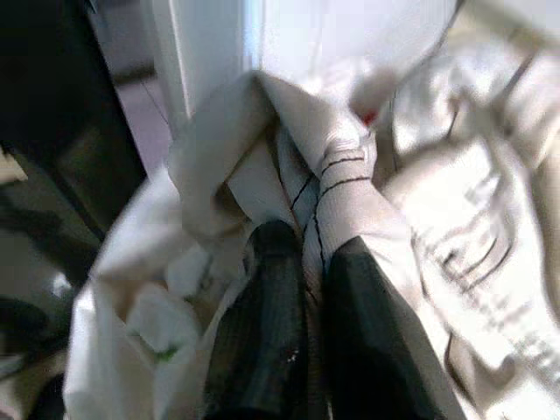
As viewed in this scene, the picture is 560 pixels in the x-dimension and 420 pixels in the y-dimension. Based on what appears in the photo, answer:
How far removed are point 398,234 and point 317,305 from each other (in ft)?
0.12

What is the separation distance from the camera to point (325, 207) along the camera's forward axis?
9.2 cm

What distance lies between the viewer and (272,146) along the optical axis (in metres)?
0.11

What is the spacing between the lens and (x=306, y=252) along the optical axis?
0.293ft

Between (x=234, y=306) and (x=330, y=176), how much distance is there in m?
0.04

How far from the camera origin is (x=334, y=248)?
3.34 inches

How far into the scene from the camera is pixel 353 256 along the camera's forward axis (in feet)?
0.24

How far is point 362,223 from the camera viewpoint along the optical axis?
9.1 cm

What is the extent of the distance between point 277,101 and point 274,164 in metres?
0.02

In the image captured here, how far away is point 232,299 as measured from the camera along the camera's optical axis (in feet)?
0.22

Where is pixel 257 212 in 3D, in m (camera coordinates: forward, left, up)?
(0.120, 0.007, -0.002)

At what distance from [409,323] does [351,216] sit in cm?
3.2

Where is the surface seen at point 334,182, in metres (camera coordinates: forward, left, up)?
(0.092, -0.014, 0.006)

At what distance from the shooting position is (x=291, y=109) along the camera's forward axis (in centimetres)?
9.0

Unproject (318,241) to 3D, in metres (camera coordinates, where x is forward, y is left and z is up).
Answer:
(0.090, -0.010, -0.009)

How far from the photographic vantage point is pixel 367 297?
61 millimetres
